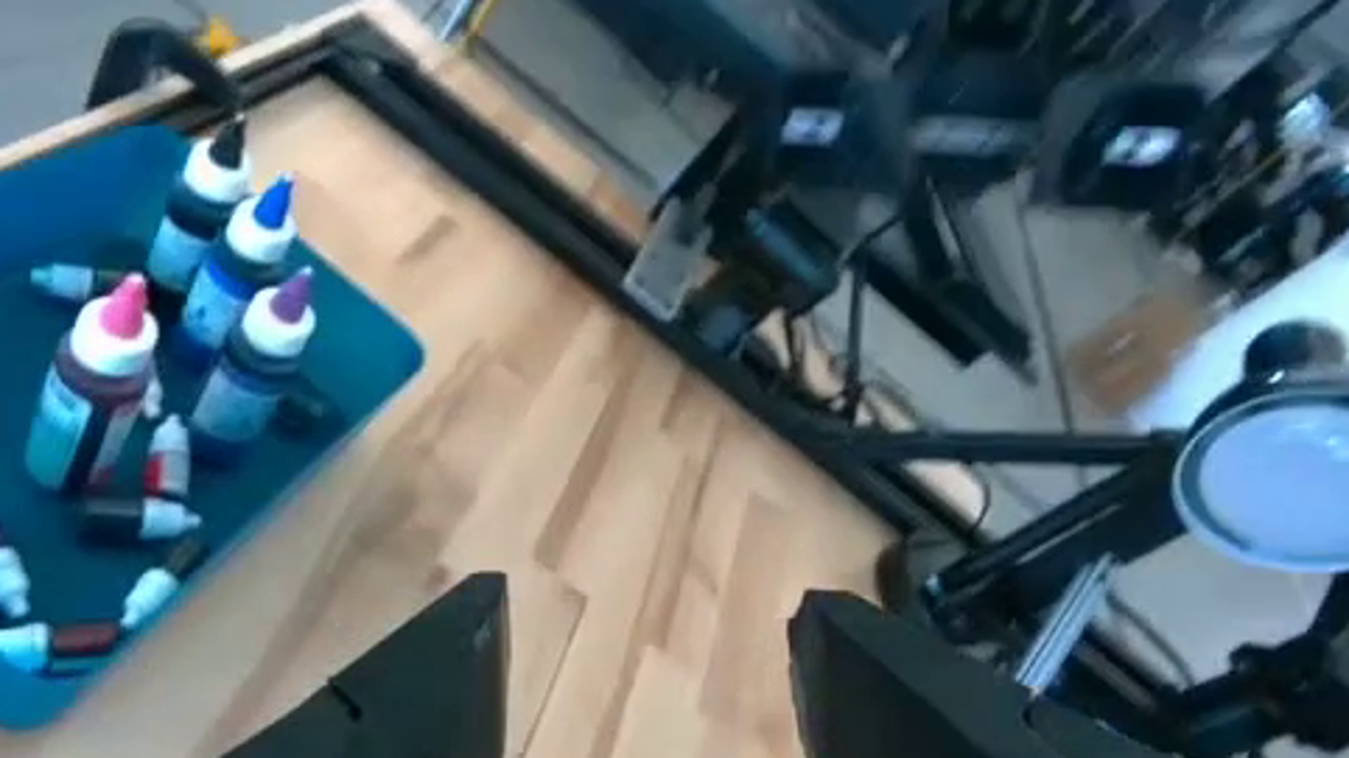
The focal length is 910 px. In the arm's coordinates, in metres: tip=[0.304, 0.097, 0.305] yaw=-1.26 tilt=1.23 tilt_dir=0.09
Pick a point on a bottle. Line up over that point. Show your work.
Bottle: at (99, 379)
Going straight down, the gripper lands: below the picture
Offset right in the picture ≈ -0.099 m
Offset up in the picture ≈ 0.198 m
Picture right, in the arm's axes = (cos(yaw), sin(yaw)) = (cos(-1.26), sin(-1.26)) = (0.306, -0.952)
Picture up, in the arm's axes = (-sin(yaw), cos(yaw)) = (0.952, 0.306)
Move = offset right × picture right + offset up × picture up = -0.099 × (0.306, -0.952) + 0.198 × (0.952, 0.306) = (0.158, 0.155) m
Target = tip + move = (0.304, 0.097) + (0.158, 0.155) = (0.462, 0.252) m
Distance to move = √(0.158² + 0.155²) = 0.221 m
Lined up already (within 0.02 m)? 0.221 ≥ 0.02, so no
